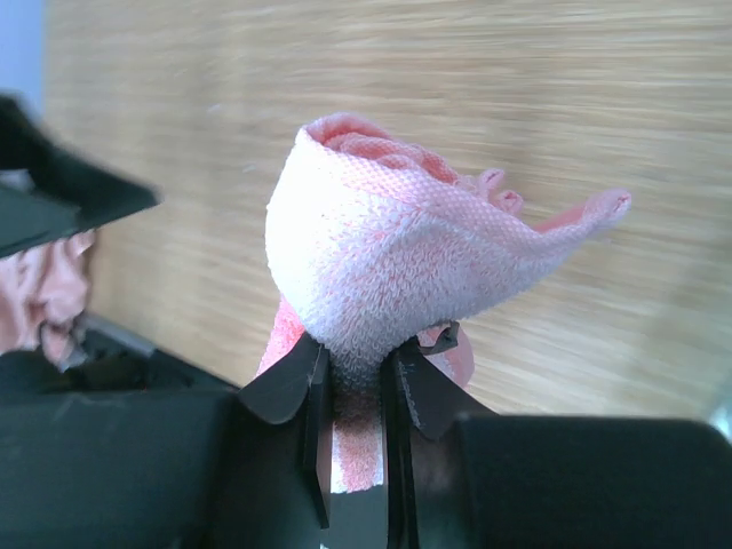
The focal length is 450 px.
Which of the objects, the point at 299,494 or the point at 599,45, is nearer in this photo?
the point at 299,494

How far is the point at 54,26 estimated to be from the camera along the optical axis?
1.843ft

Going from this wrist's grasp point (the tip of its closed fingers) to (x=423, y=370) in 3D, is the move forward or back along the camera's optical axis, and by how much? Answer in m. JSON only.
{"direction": "back", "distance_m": 0.050}

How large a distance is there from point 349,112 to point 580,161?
0.176 metres

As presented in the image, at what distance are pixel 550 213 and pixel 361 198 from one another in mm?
230

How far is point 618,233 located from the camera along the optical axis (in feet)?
0.882

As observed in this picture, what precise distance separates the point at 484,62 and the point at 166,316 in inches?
15.94

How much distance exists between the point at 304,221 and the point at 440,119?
0.820 ft

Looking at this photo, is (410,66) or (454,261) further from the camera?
(410,66)

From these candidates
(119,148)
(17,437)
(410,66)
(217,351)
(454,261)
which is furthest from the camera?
(119,148)

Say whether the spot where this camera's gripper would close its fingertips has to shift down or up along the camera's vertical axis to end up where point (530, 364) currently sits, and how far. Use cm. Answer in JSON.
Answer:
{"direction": "down", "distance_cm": 4.3}

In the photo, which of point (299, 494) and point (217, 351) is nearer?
point (299, 494)

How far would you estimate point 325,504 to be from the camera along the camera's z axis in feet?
0.278

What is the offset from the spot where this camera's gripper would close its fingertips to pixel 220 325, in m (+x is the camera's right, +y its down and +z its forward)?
(-0.146, 0.034, 0.302)

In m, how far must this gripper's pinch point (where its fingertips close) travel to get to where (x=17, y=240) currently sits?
0.180

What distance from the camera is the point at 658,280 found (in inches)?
10.24

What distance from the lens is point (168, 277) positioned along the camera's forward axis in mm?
486

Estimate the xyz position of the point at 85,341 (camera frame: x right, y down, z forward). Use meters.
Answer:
(-0.364, 0.087, 0.572)

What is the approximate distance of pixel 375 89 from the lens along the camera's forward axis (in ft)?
1.125

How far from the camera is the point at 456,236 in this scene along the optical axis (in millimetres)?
96

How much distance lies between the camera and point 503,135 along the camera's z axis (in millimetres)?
298

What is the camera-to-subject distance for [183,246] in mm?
470

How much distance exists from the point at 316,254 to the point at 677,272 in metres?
0.246

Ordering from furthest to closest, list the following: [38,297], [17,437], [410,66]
[38,297], [410,66], [17,437]

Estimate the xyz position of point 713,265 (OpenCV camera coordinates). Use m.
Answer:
(0.192, -0.005, 0.246)

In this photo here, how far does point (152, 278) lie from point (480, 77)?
1.309 ft

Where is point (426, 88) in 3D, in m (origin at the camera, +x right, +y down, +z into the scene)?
(0.042, -0.134, 0.323)
